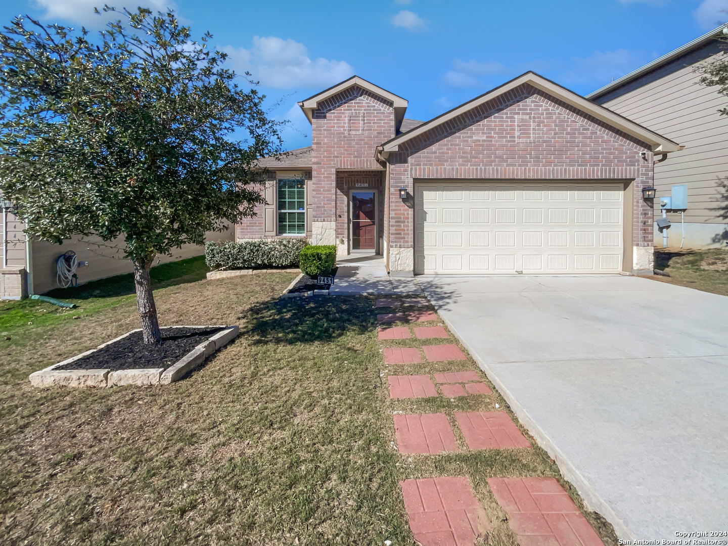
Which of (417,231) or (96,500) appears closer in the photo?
(96,500)

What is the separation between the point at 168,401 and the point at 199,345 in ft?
3.94

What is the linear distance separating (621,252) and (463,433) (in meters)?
8.95

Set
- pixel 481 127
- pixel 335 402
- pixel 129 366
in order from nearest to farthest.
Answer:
1. pixel 335 402
2. pixel 129 366
3. pixel 481 127

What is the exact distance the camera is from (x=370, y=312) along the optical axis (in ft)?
21.2

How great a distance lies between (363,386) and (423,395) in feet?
2.05

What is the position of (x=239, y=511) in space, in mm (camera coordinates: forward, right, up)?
(2215, -739, -1420)

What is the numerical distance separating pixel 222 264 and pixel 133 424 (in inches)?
319

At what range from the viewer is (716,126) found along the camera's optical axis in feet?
39.5

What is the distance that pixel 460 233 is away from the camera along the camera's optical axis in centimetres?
940

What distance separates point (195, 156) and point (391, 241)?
5.55m

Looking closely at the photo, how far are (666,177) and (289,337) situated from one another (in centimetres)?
1603

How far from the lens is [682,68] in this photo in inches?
516

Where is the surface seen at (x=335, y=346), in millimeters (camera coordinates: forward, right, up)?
(4945, -373, -971)

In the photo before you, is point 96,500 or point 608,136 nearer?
point 96,500

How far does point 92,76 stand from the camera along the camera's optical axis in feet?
11.8

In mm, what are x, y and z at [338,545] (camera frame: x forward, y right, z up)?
(1966, -135, -1442)

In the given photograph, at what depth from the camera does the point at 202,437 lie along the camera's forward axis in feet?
9.77

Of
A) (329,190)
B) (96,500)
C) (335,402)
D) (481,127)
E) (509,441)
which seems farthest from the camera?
(329,190)

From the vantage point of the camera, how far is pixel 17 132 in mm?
3492

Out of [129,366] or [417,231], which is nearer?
[129,366]

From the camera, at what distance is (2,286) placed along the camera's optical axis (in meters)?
8.63

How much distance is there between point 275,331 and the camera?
554 cm
